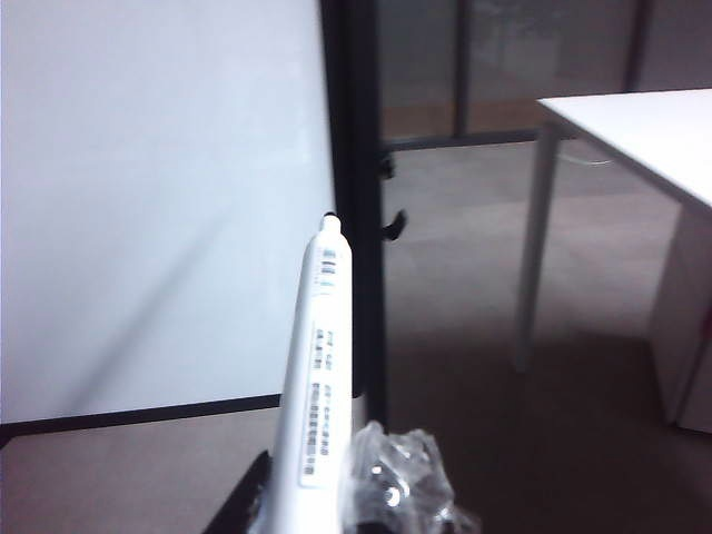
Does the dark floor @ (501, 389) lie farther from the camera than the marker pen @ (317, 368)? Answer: Yep
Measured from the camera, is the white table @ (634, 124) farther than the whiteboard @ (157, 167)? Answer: Yep
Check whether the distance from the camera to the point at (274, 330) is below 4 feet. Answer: Yep
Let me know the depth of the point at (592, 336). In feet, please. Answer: 5.6 feet
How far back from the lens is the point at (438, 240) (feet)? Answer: 7.3 feet
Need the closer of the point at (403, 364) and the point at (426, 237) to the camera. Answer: The point at (403, 364)
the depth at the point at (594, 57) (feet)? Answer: 9.6 feet
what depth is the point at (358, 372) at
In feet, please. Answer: 1.6 feet
